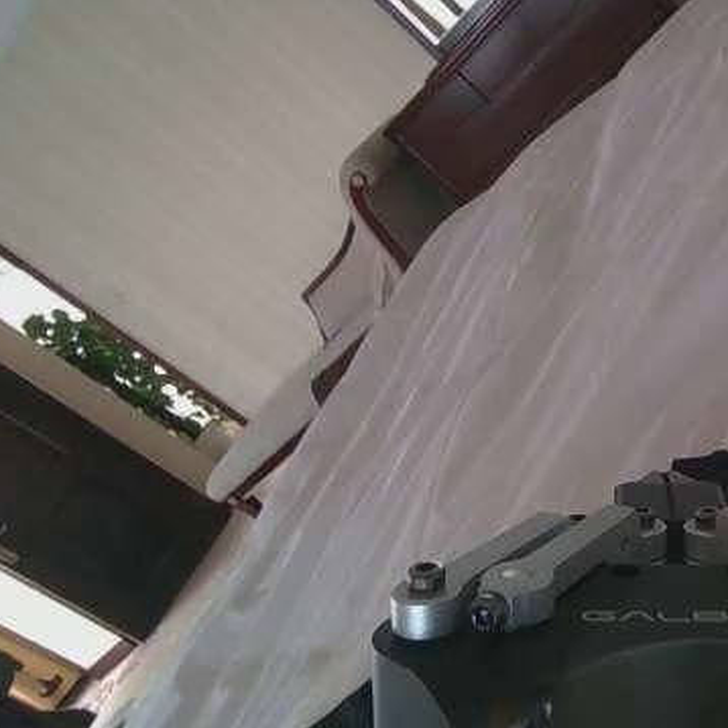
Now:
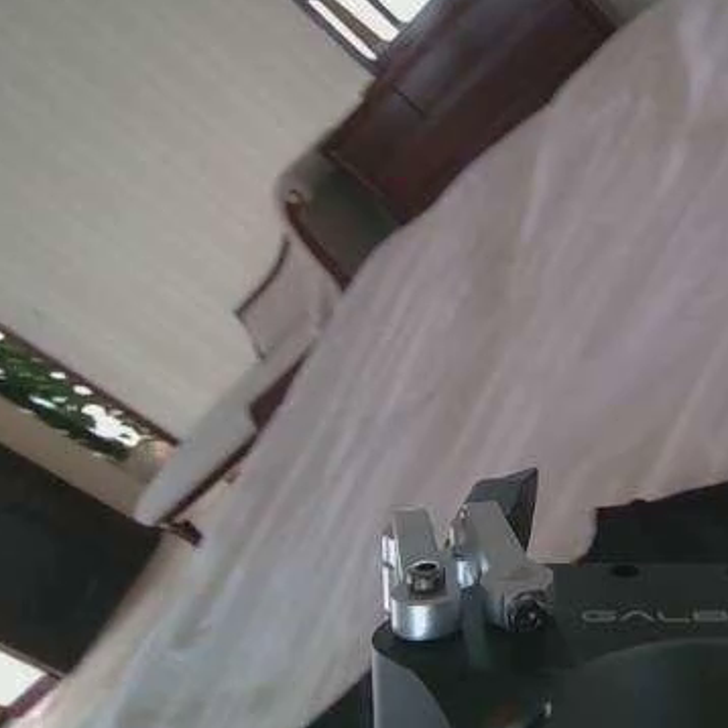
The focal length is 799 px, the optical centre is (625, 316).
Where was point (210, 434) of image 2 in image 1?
[276, 413]
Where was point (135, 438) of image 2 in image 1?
[206, 417]
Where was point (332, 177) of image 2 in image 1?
[396, 161]
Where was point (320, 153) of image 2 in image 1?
[385, 136]
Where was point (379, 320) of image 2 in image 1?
[441, 292]
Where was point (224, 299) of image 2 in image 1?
[292, 283]
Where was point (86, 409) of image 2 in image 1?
[163, 389]
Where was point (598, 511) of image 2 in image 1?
[677, 463]
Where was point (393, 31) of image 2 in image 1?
[457, 18]
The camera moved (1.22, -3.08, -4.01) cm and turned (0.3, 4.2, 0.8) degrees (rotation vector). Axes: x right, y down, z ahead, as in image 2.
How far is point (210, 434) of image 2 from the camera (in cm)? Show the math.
Same point in image 1: (276, 413)
Lens distortion: small
Without the rotation = (276, 413) rotated by (-0.3, -4.2, -0.8) degrees = (205, 426)
Shift in y = 426 − 434 = -8 px, too small to triangulate
Estimated depth ≈ 360.5 cm
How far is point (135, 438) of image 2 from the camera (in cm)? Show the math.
Same point in image 1: (206, 417)
Lens distortion: small
Without the rotation = (206, 417) rotated by (-0.3, -4.2, -0.8) degrees = (129, 432)
Shift in x = 129 − 135 = -6 px, too small to triangulate
Estimated depth ≈ 459.4 cm
